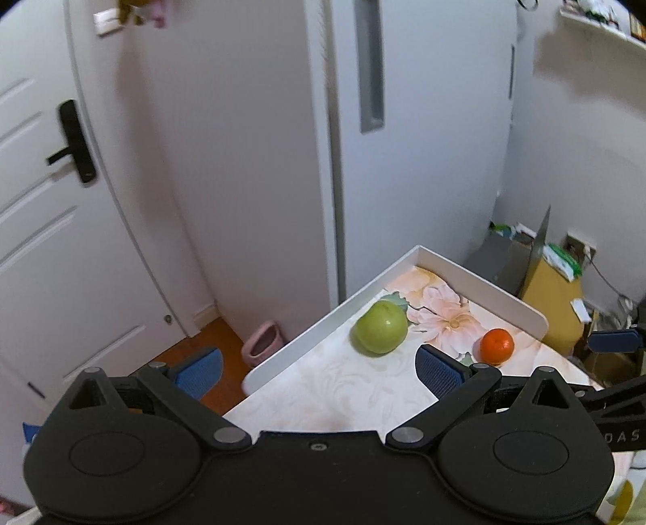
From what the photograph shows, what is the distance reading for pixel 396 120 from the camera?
0.350 m

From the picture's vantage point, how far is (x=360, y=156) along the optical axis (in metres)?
0.336

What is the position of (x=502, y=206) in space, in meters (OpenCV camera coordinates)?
(0.876, -0.353, 1.214)

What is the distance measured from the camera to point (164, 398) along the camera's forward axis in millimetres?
73

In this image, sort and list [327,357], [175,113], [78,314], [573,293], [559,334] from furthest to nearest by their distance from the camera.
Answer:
[78,314] → [573,293] → [559,334] → [175,113] → [327,357]

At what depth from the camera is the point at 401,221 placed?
481 millimetres

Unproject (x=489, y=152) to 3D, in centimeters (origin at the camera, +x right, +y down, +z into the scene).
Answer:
(49.9, -37.2, 71.8)

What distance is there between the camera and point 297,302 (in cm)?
54.2

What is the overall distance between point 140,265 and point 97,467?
1120 mm

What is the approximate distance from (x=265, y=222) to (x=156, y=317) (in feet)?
2.998

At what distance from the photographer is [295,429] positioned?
251 mm

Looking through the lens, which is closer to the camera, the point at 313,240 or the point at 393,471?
the point at 393,471

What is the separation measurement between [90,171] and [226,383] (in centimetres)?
93.4

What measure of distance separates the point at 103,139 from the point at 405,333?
0.962 m

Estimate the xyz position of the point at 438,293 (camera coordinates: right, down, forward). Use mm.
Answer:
(148, 17, 352)

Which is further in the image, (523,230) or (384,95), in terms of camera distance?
(523,230)

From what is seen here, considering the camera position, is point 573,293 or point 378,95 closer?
point 378,95

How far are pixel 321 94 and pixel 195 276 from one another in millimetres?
1071

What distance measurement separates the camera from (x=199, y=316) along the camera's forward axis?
1.282 meters

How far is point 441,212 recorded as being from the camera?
599 millimetres

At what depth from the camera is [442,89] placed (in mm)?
394

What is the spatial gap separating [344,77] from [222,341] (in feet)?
3.991

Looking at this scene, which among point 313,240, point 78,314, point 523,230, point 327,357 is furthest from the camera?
point 523,230
